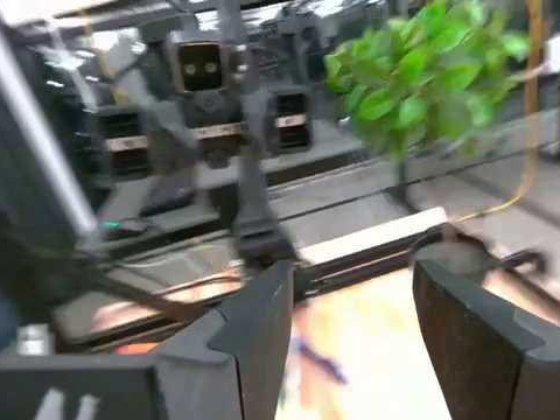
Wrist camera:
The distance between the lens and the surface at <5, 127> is 299 cm.
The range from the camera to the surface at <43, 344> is 63 cm.
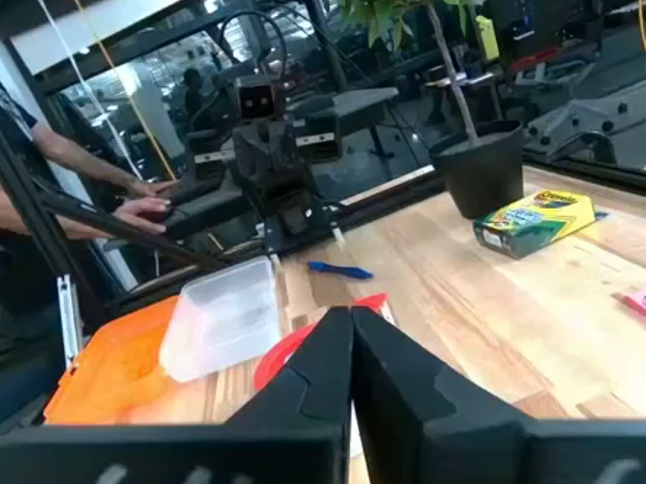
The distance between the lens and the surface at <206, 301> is 68 cm.
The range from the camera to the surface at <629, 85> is 357 cm.
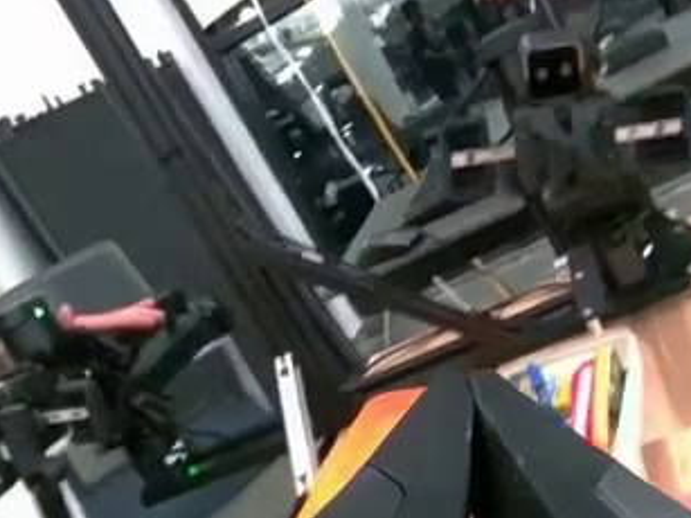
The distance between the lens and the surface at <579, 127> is 51 cm.
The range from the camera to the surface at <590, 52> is 55 cm.
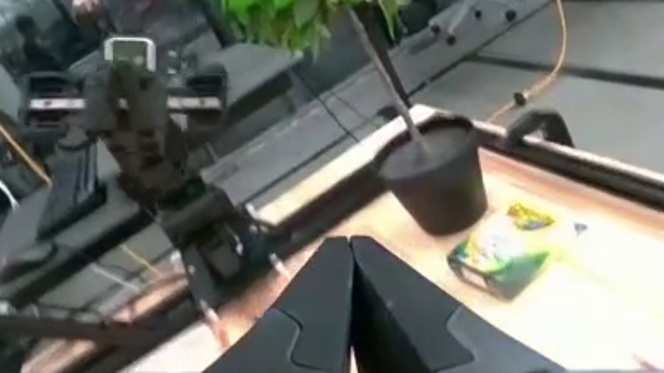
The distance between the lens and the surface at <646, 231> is 51 cm.
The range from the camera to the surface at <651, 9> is 286 cm.
